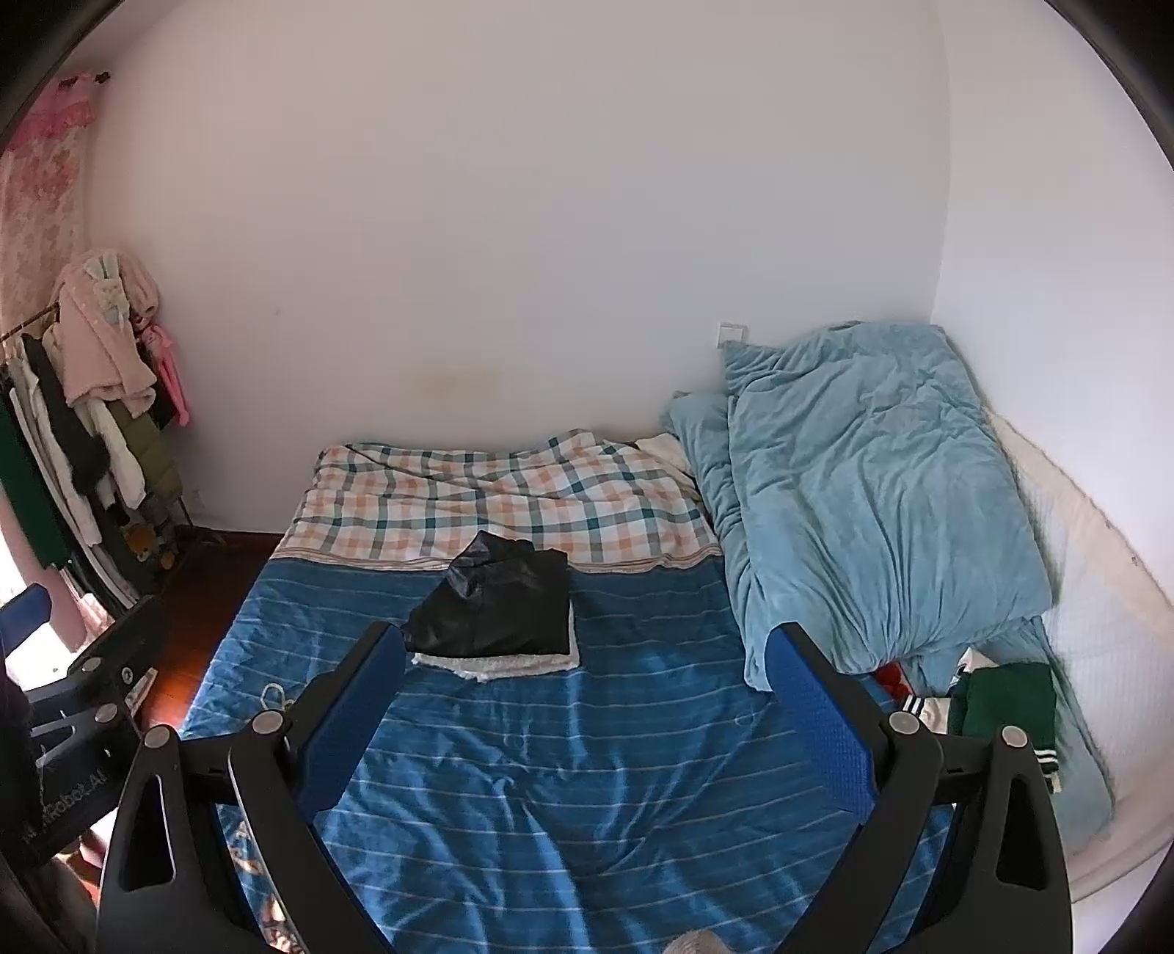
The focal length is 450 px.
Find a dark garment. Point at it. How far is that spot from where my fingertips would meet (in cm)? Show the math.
Where the fingertips would meet: at (592, 624), depth ≈ 12.9 cm
Dark garment: at (503, 597), depth ≈ 83.1 cm
Ahead = object depth − fingertip depth = 83.1 − 12.9 = 70.2 cm
Right of the fingertips ≈ -16.1 cm
Down from the fingertips ≈ 14.8 cm
Distance = √(ahead² + right² + down²) = √(70.2² + (-16.1)² + 14.8²) = 73.5 cm
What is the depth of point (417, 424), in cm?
140.8
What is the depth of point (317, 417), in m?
1.36
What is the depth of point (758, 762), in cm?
69.1
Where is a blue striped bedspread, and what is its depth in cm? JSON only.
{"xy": [633, 800], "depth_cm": 64.0}
